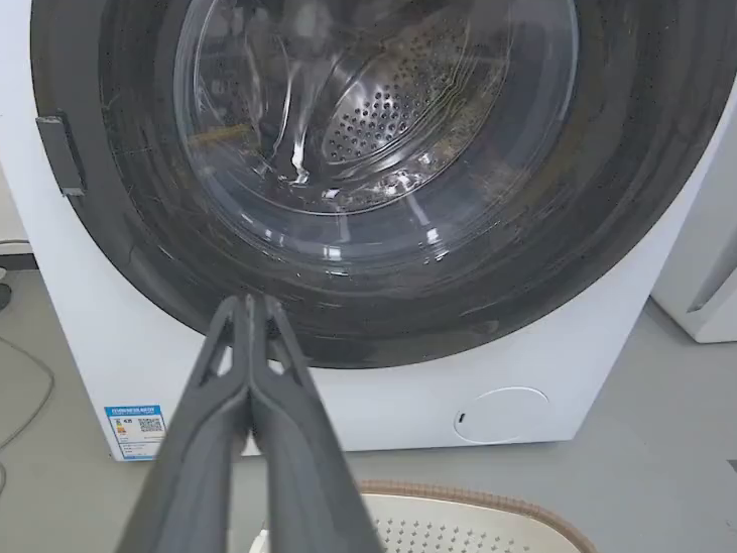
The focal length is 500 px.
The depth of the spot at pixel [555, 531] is forty-eight centimetres.
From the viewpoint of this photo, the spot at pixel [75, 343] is forty-eight centimetres away.
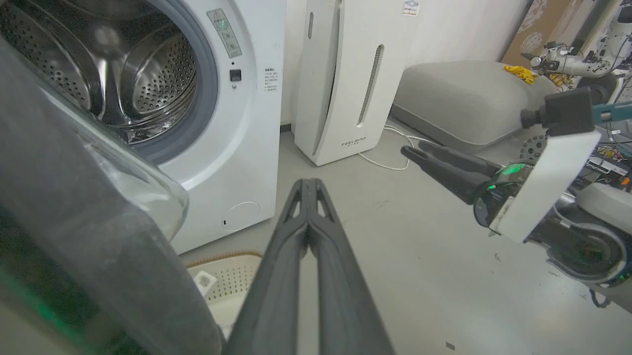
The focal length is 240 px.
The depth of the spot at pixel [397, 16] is seventy-nine centimetres.
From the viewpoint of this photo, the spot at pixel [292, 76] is one hundred ten centimetres away.
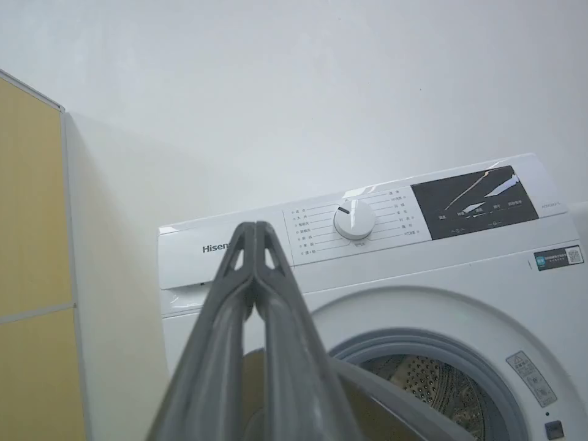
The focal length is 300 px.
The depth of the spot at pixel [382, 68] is ninety-four centimetres.
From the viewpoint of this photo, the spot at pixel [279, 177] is ninety-two centimetres away.
